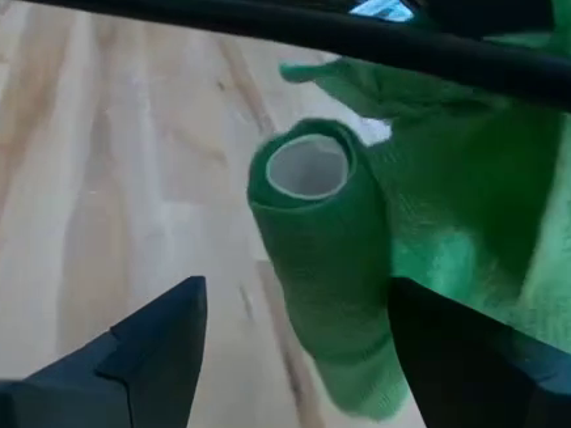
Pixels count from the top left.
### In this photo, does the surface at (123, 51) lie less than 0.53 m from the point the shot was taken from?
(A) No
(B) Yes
(B) Yes

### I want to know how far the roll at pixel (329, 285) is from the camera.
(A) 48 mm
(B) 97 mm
(B) 97 mm

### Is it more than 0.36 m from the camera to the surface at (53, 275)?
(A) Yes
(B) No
(B) No

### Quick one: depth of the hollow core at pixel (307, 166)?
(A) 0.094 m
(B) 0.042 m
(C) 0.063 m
(A) 0.094 m

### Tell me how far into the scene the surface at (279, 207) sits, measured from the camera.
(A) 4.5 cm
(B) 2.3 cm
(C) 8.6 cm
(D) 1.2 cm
(C) 8.6 cm

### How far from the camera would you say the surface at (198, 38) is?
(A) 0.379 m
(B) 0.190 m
(A) 0.379 m

